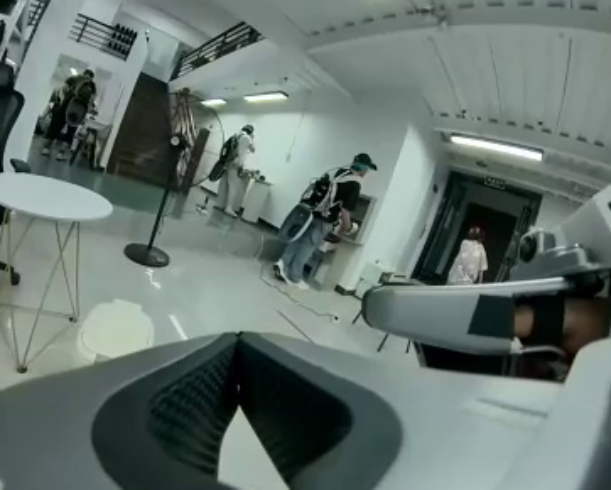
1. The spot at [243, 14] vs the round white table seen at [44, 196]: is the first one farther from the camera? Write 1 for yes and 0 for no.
1
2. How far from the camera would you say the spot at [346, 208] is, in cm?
Estimated at 293.8cm.
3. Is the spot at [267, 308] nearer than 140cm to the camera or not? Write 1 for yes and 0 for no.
0
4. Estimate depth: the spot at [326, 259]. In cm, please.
Roughly 324.6cm.
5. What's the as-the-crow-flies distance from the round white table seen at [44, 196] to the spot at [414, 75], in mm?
3748mm
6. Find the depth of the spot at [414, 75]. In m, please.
The spot at [414, 75] sits about 2.789m away.
